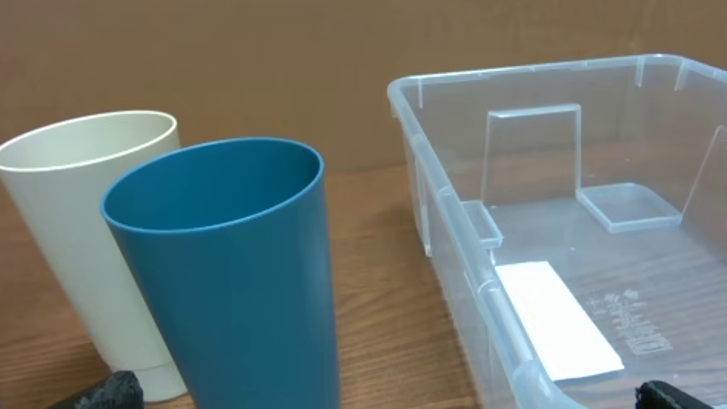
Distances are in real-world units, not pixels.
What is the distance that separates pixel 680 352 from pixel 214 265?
0.979 ft

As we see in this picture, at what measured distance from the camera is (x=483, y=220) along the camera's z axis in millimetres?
477

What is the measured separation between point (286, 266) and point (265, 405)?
2.86 inches

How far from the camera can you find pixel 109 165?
244 mm

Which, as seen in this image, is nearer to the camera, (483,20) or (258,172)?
(258,172)

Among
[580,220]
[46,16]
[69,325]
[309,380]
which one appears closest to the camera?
[309,380]

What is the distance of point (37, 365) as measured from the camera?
0.366 m

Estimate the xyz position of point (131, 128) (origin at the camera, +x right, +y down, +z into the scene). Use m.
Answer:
(-0.140, -0.046, 0.311)

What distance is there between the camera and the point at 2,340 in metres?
0.396

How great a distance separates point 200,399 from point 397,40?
0.448 m

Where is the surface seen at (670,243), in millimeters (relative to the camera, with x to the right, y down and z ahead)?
(268, 34, 416)

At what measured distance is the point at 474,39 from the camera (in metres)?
0.570

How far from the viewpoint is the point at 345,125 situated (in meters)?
0.604

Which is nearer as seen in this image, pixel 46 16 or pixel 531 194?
pixel 531 194

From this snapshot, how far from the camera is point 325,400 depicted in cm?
24.4

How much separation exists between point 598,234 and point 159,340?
366 mm

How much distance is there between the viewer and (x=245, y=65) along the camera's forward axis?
0.567 metres

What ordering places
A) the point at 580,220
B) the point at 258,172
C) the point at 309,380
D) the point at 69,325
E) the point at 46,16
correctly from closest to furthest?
the point at 309,380, the point at 258,172, the point at 69,325, the point at 580,220, the point at 46,16

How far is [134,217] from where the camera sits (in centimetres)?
22.2

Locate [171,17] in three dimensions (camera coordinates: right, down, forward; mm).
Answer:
(-201, -195, 540)

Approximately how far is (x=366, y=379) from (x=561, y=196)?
28.4 cm

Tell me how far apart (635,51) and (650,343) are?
41.2 cm

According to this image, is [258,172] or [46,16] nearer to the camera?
[258,172]
